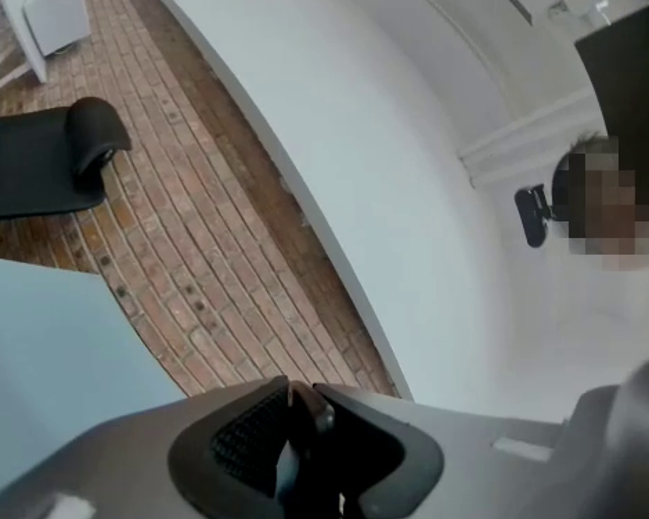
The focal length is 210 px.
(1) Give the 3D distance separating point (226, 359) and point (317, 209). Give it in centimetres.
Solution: It's about 57 cm.
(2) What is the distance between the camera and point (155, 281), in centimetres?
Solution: It's 50 cm away.
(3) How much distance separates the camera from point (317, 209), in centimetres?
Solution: 68 cm or so.
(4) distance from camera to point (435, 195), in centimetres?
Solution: 104 cm from the camera.
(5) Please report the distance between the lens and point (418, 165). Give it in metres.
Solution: Roughly 1.01 m from the viewpoint.
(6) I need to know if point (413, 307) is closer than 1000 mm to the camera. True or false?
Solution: True.
